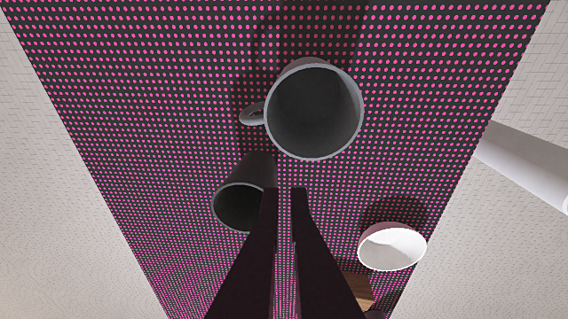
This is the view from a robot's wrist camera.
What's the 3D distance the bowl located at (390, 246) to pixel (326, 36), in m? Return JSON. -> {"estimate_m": 0.40}
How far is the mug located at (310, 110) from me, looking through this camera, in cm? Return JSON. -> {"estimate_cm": 29}
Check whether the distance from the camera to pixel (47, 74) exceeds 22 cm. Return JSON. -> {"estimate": true}
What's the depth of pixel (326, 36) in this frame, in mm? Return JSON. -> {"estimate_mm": 251}
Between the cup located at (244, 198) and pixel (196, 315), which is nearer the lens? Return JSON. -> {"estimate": "cup located at (244, 198)"}
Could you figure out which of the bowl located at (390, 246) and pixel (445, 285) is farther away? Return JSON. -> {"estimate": "pixel (445, 285)"}
